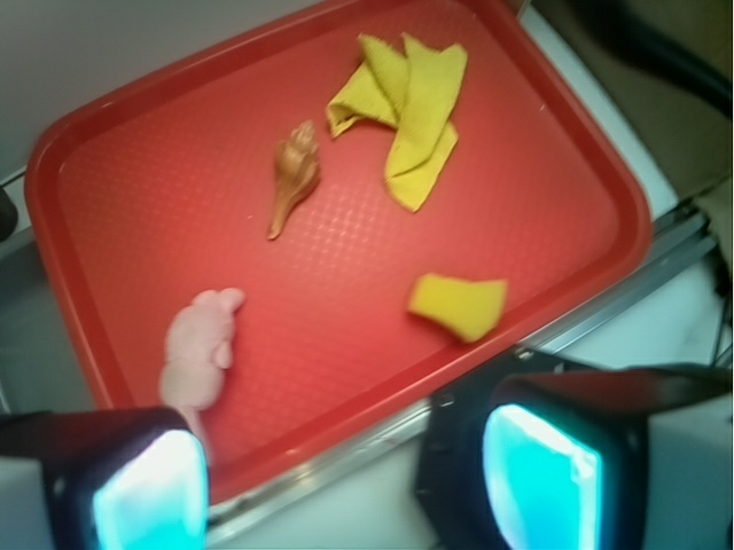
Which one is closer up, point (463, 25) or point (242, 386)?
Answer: point (242, 386)
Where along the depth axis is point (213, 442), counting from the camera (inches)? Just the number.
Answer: 9.9
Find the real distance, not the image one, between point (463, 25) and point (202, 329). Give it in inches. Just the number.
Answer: 13.2
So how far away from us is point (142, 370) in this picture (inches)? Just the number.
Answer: 10.2
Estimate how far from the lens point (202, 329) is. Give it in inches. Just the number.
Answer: 9.3
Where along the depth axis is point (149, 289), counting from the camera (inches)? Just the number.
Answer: 10.7
